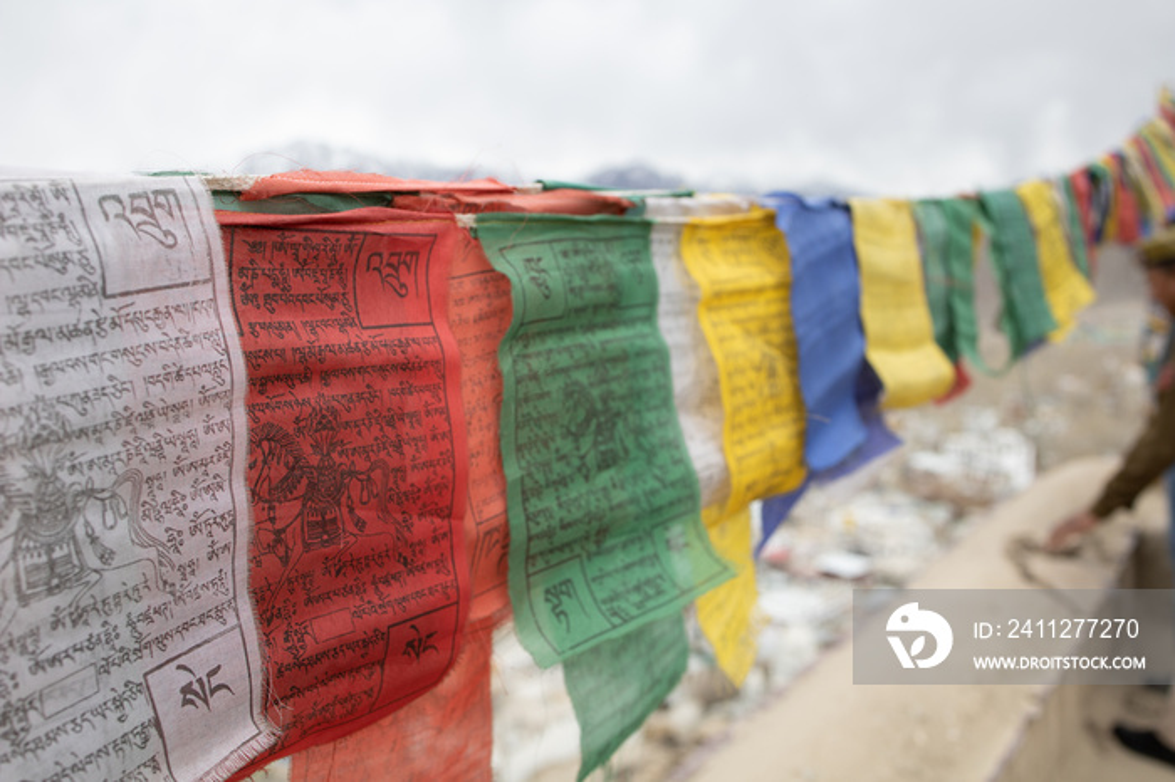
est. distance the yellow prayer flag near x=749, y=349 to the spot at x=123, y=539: 0.403 m
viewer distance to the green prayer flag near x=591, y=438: 0.461 m
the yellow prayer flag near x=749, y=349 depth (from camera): 0.569 m
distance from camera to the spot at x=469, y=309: 0.415 m
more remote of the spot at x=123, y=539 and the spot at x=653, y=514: the spot at x=653, y=514
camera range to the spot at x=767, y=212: 0.584 m
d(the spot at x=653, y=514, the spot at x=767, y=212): 0.241 m
